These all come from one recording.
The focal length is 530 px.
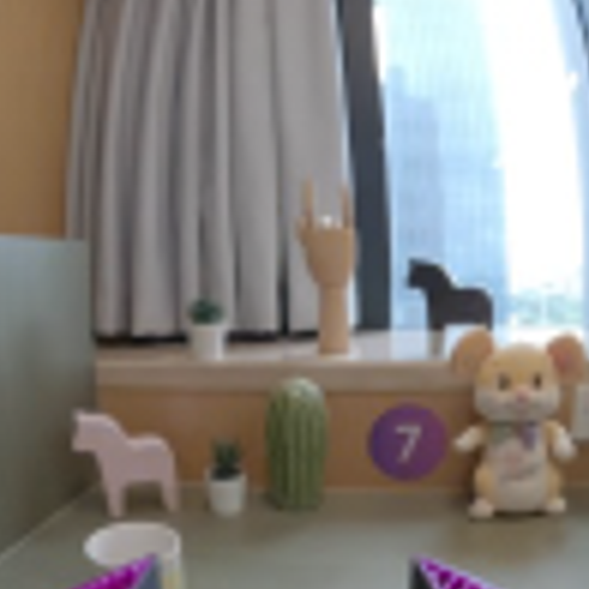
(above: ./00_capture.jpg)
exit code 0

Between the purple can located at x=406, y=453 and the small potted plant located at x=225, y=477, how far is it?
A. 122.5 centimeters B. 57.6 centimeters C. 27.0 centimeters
C
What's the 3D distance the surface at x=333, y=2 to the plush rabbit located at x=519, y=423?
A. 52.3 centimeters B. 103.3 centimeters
B
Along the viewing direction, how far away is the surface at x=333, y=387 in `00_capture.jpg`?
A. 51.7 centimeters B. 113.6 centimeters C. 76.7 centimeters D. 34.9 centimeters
C
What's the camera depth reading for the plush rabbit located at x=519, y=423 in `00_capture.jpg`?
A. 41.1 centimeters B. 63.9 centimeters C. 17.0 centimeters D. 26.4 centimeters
B
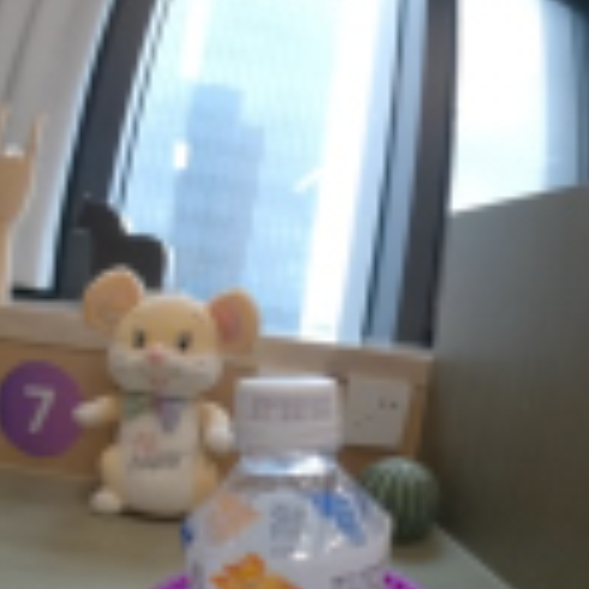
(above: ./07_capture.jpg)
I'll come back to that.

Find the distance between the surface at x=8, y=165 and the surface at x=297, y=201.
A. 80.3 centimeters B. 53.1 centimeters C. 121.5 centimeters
A
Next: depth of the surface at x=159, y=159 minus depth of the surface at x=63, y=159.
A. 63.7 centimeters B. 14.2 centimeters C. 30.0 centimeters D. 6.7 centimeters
C
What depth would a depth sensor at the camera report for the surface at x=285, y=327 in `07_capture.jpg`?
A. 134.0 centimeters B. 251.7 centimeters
A
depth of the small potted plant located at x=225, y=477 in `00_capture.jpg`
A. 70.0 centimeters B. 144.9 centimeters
A
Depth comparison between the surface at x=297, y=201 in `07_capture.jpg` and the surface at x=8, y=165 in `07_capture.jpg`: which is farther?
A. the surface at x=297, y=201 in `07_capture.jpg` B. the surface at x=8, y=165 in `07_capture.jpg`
A
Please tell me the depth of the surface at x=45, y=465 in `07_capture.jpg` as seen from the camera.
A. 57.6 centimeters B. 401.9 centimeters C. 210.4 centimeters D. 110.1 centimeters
A
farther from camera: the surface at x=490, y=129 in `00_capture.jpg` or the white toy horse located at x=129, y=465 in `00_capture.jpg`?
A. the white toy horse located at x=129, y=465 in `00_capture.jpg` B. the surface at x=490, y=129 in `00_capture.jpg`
B
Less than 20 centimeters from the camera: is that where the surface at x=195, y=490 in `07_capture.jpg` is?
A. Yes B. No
B
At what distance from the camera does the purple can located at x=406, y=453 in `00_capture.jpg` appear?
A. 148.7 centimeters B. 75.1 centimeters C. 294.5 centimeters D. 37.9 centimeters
B
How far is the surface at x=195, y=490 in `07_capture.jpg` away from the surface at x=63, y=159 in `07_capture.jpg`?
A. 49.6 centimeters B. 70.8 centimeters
B
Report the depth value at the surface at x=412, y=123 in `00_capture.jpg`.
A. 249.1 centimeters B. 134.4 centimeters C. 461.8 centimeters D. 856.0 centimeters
B
